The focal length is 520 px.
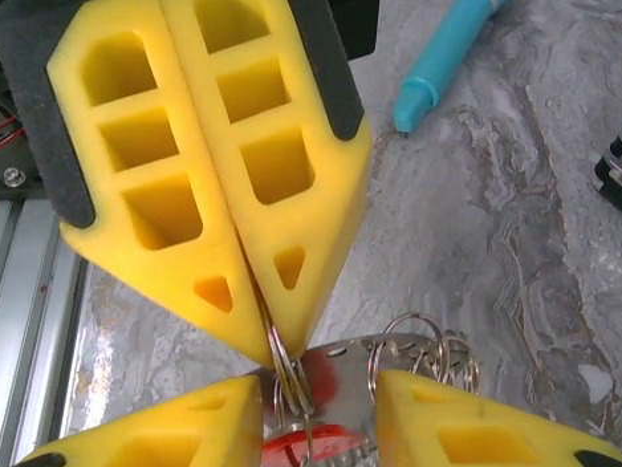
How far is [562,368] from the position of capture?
0.30 meters

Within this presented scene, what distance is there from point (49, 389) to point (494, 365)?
247mm

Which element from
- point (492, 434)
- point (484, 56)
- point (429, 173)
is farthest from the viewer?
point (484, 56)

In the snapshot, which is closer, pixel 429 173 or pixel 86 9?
pixel 86 9

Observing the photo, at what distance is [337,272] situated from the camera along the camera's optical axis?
92 mm

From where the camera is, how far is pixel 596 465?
0.06 meters

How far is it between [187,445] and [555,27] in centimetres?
52.9

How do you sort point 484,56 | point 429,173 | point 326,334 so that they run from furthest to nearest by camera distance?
1. point 484,56
2. point 429,173
3. point 326,334

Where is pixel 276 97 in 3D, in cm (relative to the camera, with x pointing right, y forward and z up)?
(-0.6, 8.7, 2.3)

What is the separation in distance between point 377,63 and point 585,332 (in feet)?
0.87

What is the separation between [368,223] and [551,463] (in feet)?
0.95

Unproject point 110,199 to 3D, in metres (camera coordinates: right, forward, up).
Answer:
(-0.031, 0.079, 0.005)

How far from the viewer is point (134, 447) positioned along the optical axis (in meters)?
0.07

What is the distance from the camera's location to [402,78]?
43.0 centimetres

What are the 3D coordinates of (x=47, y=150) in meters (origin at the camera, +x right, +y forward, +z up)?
(-0.041, 0.080, 0.013)

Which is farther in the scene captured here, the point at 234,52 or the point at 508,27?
the point at 508,27

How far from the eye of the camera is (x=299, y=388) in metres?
0.10

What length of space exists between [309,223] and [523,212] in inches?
12.41

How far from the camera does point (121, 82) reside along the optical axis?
0.286 ft

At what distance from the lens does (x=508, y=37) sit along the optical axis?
0.47m

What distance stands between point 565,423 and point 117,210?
28.5 centimetres

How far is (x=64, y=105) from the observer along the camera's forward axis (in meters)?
0.08

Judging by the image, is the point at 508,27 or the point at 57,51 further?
the point at 508,27
